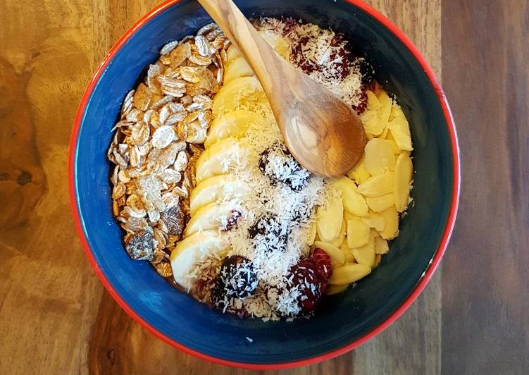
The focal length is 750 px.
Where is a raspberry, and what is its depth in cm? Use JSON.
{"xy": [311, 278], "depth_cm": 28.4}
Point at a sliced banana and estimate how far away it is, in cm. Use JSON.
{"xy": [194, 254], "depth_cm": 29.4}
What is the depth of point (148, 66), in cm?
30.2
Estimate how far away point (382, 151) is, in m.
0.29
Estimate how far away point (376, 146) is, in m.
0.29
